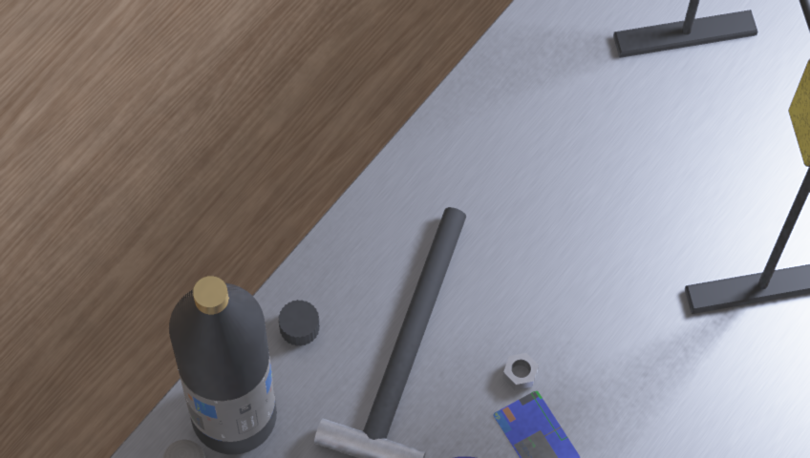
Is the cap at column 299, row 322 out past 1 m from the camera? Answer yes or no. yes
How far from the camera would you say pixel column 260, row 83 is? It's roughly 2.98 m from the lens.
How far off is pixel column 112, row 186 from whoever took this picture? About 2.90 m from the camera.
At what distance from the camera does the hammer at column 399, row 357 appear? Depth: 1.98 m.
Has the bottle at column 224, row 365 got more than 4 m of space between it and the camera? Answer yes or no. no
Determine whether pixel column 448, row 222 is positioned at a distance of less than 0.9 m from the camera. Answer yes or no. no
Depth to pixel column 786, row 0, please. I'd say 2.20 m.
